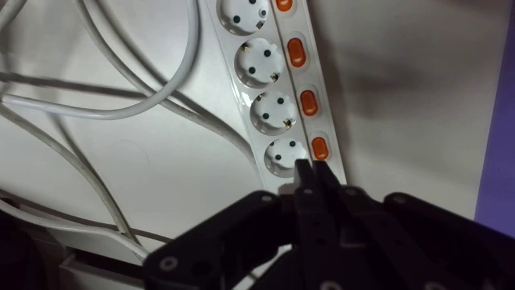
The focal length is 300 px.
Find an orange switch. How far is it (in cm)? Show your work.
Pixel: (295, 47)
Edges: (293, 38), (300, 66)
Size in pixels = √((300 − 293)² + (66 − 38)²) = 29 px
Actual size ≈ 2.2 cm
Depth = focal length × actual size / size in pixels = 300 × 2.2 / 29 = 22.8 cm
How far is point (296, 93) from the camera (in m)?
0.243
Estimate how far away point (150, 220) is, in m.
0.348
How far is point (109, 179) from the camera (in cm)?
32.9
